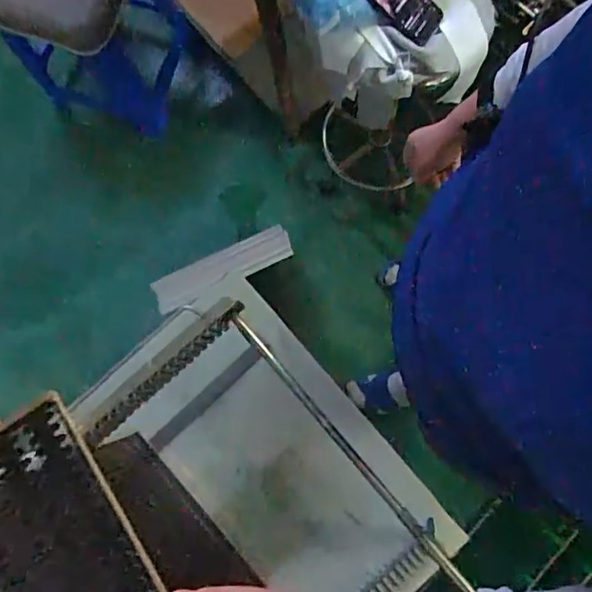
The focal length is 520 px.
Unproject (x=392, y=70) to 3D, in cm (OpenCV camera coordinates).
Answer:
(15.5, -36.2, 80.6)

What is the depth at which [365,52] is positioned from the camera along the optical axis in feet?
2.599

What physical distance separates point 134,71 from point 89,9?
8.13 inches

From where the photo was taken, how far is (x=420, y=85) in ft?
2.744

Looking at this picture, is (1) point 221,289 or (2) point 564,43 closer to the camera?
(2) point 564,43

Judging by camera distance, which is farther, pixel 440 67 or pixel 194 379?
pixel 194 379

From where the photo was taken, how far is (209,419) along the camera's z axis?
0.941 metres

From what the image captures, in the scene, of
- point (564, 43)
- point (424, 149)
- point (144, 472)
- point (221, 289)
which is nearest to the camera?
point (564, 43)

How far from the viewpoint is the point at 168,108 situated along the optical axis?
102.7 centimetres

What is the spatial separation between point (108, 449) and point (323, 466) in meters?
0.356

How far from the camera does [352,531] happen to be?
89.9 cm

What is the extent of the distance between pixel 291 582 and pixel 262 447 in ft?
0.685

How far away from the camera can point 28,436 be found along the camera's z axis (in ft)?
1.489

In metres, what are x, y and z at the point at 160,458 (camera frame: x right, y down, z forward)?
(-0.224, 0.268, 0.908)

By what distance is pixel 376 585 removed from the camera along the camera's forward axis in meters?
0.864

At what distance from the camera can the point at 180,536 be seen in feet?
2.829

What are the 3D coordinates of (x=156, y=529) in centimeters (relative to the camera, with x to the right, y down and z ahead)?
(-21.5, 35.9, 85.8)

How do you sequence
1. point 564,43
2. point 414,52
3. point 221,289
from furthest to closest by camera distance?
point 221,289 → point 414,52 → point 564,43

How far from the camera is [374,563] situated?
87.6cm

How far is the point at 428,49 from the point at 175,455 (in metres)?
0.791

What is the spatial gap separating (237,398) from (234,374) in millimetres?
43

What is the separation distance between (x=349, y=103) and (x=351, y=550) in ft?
2.483

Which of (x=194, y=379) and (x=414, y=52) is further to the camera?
(x=194, y=379)
